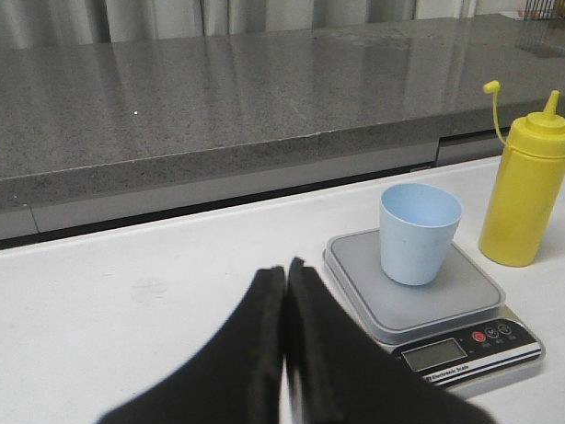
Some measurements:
By my estimate, the surface at (9, 351) is 43.9 cm from the camera.
The surface at (204, 388) has a depth from the camera of 6.7 cm.
The camera is separated from the surface at (421, 16) by 126.7 cm.
The camera depth at the surface at (198, 167) is 58.6 cm.
